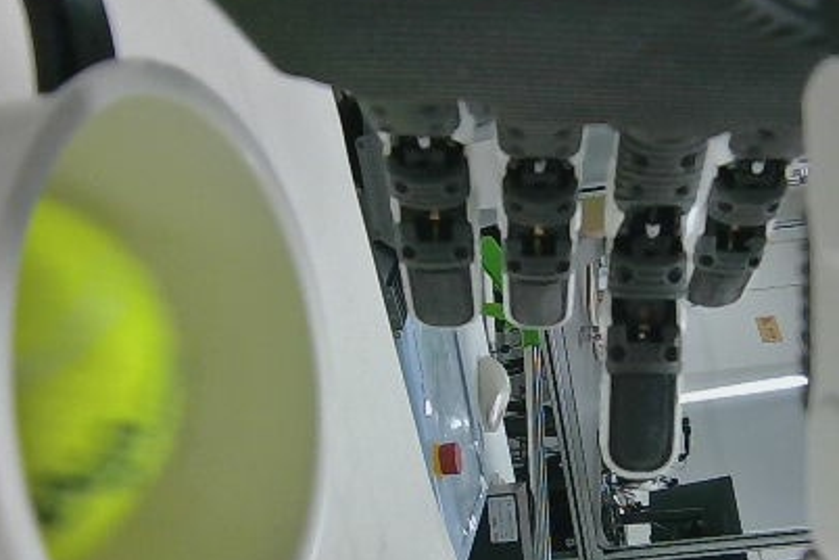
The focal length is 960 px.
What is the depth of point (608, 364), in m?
0.223
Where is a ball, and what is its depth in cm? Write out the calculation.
Location: (97, 370)
Endpoints: (90, 220), (106, 541)
Span in pixels = √((106 - 90)² + (541 - 220)²) = 321 px
Physical span ≈ 4.3 cm
Depth = focal length × physical span / span in pixels = 960 × 4.3 / 321 = 12.9 cm
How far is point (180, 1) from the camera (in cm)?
35.0
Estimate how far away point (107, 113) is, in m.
0.115
